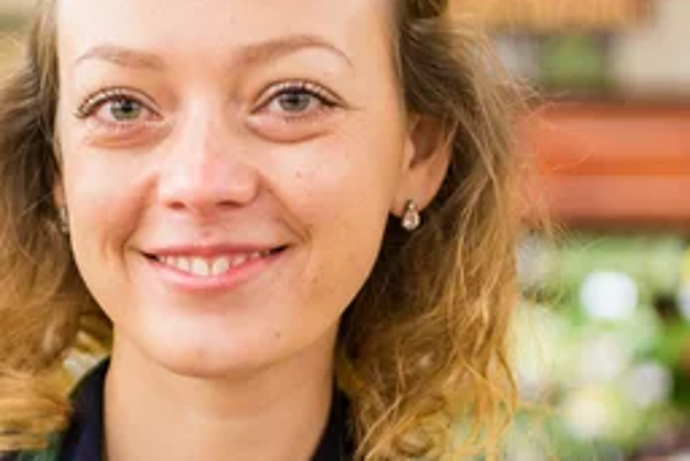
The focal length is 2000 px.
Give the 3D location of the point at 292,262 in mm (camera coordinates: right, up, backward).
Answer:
(-38, -23, -1435)

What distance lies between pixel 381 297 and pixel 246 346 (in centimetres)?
31

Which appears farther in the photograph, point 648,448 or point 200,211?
point 648,448

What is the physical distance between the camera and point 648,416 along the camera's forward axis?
22.5 ft

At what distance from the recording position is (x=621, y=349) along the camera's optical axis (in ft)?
22.5

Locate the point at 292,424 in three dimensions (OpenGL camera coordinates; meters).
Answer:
(-0.04, -0.15, -1.57)

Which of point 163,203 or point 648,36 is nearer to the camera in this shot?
point 163,203

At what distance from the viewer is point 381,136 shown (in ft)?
4.96

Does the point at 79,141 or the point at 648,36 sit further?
the point at 648,36

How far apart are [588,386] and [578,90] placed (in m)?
1.56

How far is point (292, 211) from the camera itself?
143cm

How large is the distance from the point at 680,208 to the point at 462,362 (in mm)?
5544

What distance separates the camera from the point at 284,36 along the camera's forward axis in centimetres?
142

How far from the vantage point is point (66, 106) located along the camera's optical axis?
1.47 metres

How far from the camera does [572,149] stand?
714 centimetres

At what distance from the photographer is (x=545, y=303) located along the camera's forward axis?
2.40 metres

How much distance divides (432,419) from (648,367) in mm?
5290

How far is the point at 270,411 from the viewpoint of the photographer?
5.10 ft

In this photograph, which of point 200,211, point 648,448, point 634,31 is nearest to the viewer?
point 200,211

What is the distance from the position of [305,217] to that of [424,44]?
215 mm

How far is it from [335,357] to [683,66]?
22.8 ft

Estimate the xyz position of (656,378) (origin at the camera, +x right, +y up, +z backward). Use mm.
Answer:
(1062, -507, -6863)

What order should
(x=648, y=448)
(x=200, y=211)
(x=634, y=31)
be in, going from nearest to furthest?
(x=200, y=211)
(x=648, y=448)
(x=634, y=31)
